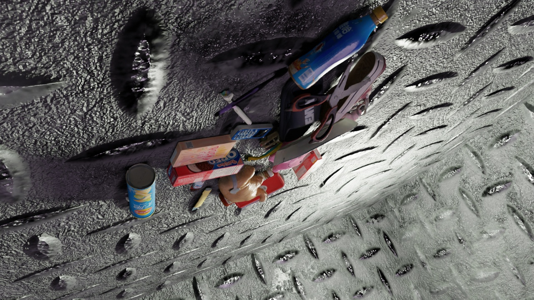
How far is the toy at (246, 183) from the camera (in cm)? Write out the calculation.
Edges: (218, 179), (266, 179)
Real size across the line of sight: about 15.7 cm
Apparent size = 266 - 218 = 48 px
Focal length: about 380 px
Depth = focal length * real size / apparent size = 380 * 15.7 / 48 = 124.3 cm
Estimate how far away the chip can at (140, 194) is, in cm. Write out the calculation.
Edges: (140, 163), (140, 218)
Real size across the line of sight: about 14.4 cm
Apparent size = 218 - 163 = 55 px
Depth = focal length * real size / apparent size = 380 * 14.4 / 55 = 99.5 cm
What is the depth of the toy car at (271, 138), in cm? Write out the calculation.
Edges: (260, 146), (279, 134)
Real size across the line of sight: about 6.4 cm
Apparent size = sqrt((279 - 260)^2 + (146 - 134)^2) = 22 px
Depth = focal length * real size / apparent size = 380 * 6.4 / 22 = 110.5 cm
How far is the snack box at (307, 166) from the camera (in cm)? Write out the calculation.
Edges: (295, 175), (320, 154)
Real size across the line of sight: about 11.4 cm
Apparent size = sqrt((320 - 295)^2 + (175 - 154)^2) = 33 px
Depth = focal length * real size / apparent size = 380 * 11.4 / 33 = 131.3 cm
